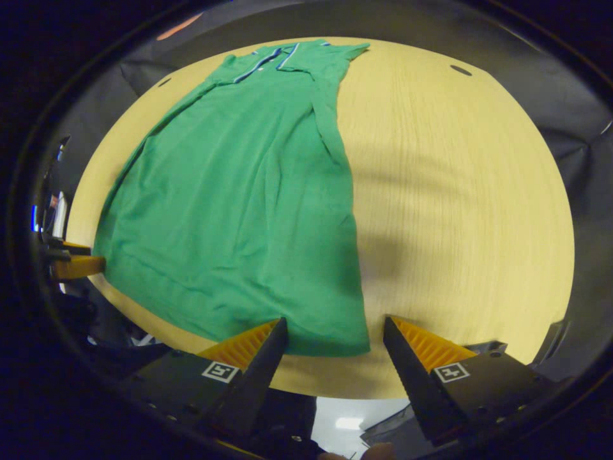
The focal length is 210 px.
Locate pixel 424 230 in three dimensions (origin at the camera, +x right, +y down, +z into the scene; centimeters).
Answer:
(9.4, 0.0, 14.5)

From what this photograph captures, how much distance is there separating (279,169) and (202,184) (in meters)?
0.082

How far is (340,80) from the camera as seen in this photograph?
0.668 feet

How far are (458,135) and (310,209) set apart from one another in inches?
7.79

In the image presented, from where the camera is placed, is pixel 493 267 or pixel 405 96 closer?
pixel 493 267

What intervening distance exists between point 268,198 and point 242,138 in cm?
9.2

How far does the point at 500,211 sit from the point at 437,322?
0.142 metres

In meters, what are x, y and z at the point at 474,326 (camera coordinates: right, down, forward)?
(0.145, 0.098, 0.116)

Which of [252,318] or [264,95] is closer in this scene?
[252,318]

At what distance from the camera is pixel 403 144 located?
16.7 cm

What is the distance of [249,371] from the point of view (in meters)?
0.073

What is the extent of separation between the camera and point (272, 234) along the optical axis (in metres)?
0.160

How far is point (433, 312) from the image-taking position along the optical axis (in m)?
0.128

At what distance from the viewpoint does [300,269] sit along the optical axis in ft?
0.492

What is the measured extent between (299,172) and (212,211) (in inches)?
3.45

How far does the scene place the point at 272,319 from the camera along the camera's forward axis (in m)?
0.143

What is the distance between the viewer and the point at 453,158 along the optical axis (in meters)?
0.156

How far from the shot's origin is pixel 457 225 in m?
0.141

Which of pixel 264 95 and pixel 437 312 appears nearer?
pixel 437 312

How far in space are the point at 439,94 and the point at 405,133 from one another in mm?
141

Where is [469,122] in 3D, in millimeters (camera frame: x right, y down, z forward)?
(202, -163, 164)
